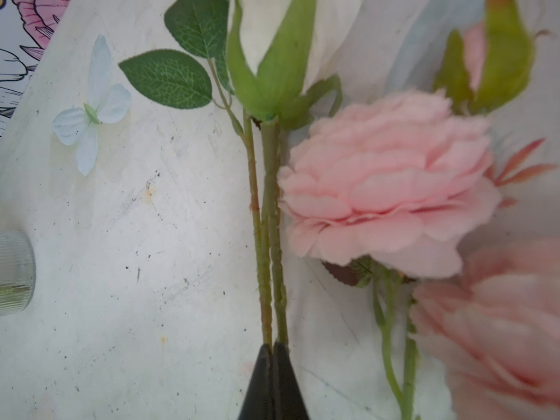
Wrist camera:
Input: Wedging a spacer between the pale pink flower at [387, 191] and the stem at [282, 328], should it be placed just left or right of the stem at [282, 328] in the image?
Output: right
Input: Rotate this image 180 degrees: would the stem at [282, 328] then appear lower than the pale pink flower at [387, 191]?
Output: no
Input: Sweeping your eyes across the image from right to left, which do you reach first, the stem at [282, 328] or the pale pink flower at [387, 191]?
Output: the pale pink flower
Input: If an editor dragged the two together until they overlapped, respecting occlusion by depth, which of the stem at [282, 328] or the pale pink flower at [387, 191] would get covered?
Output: the stem
